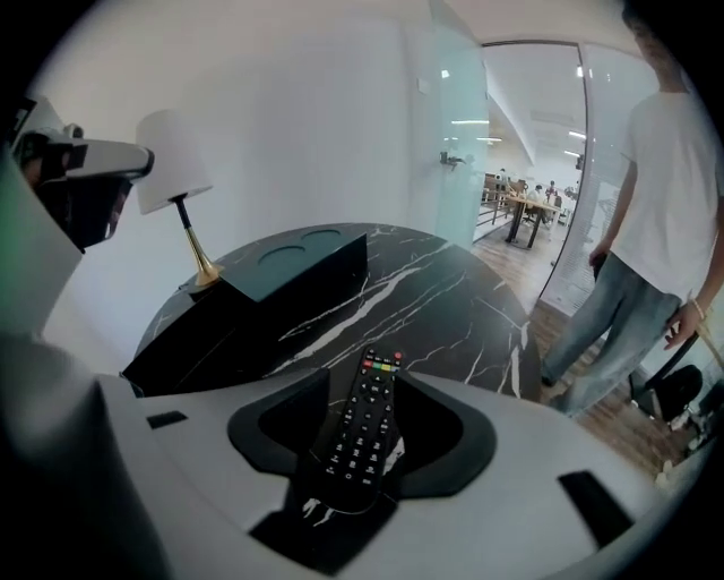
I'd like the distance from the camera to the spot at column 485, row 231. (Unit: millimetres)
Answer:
Roughly 2437 millimetres.
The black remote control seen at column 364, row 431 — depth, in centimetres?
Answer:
Roughly 11.7 centimetres.
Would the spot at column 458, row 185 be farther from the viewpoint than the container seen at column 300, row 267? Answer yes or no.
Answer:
Yes.
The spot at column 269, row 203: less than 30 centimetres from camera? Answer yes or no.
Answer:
No.
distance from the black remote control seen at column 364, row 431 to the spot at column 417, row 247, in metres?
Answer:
Roughly 0.404 metres.
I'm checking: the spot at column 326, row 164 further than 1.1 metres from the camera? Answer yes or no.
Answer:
No.
